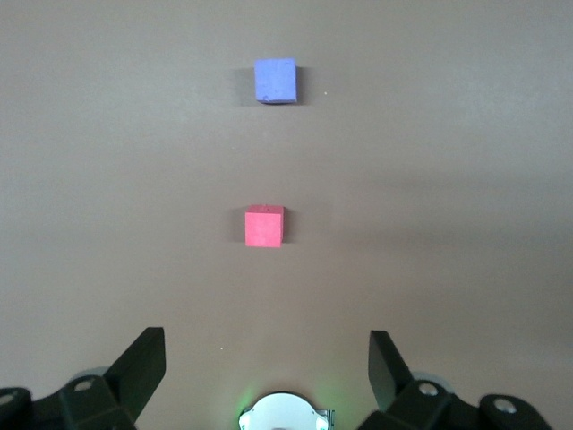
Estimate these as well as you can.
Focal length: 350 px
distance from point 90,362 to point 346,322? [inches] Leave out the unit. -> 21.5
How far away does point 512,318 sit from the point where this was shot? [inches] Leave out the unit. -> 26.2
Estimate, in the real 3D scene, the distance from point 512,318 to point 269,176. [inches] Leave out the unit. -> 21.3
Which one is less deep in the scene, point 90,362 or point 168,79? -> point 168,79
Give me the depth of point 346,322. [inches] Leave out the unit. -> 26.9
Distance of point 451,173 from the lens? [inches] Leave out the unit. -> 23.7
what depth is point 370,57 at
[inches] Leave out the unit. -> 22.2
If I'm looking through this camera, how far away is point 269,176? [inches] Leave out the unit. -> 24.4
